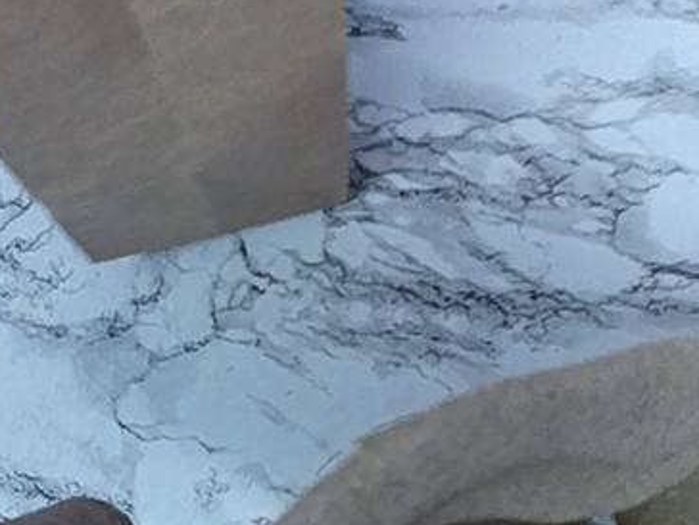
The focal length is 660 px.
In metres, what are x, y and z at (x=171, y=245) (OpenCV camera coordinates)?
(-0.081, -0.008, 0.298)

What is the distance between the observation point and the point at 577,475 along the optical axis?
0.213 ft

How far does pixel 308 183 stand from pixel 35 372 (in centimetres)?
16.0

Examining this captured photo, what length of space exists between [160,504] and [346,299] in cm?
11.9

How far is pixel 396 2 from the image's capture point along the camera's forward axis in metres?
0.34

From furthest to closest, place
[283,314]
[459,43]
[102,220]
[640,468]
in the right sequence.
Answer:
[459,43]
[283,314]
[102,220]
[640,468]

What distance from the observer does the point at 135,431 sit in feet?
0.90

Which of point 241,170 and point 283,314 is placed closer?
point 241,170

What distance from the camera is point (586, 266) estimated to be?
0.27m

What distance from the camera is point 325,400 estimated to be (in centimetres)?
26.6

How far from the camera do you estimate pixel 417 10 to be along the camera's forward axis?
33.3cm

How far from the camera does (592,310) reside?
26.3cm

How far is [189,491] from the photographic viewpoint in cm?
26.0

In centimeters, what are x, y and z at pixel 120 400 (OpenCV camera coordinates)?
(-10.2, 6.2, 28.0)

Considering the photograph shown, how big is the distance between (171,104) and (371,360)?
130 mm

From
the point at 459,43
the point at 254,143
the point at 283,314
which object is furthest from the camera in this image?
the point at 459,43

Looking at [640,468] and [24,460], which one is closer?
[640,468]

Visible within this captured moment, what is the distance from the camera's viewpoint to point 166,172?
0.24m

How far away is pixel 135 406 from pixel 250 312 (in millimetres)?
67

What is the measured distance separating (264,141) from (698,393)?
193 mm

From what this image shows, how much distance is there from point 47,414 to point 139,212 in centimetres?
11.0

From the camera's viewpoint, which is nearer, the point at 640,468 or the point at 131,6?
the point at 640,468

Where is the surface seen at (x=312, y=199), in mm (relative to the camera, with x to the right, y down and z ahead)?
(-16, -27, 287)
